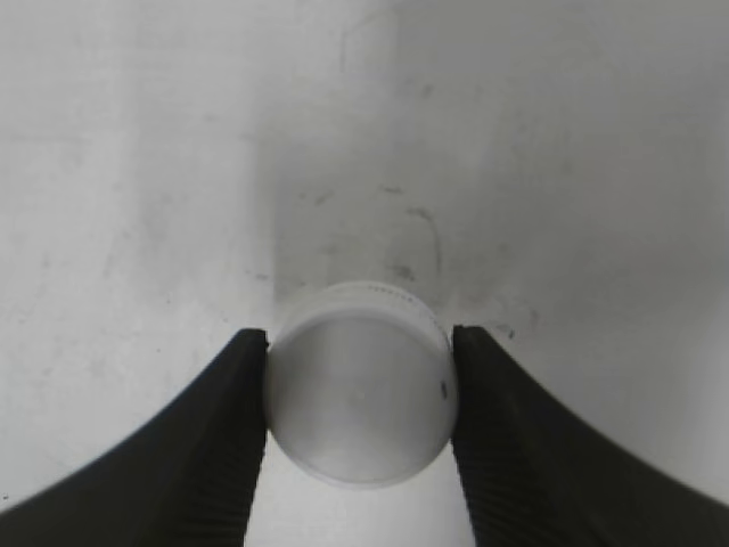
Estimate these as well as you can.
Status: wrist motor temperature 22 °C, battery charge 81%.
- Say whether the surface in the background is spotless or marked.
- Marked with dark scuffs
- What's the as-the-crow-flies distance from the spot at pixel x=558, y=255 to the round white cap at x=361, y=384? A rough figure will do.
- It's about 2 inches.
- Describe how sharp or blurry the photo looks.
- The photo looks soft and slightly blurry, with little fine detail.
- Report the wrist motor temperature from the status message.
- 22 °C
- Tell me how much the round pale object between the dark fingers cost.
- I can't tell what it cost from a photo.
- how far the spot at pixel x=267, y=16 from the spot at pixel x=137, y=481
A rough figure will do.
- About 4 inches apart.
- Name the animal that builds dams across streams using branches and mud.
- Beavers build dams across streams using branches and mud.
- Estimate depth: the spot at pixel x=59, y=113. A rough figure will do.
- Its depth is about 5 inches.
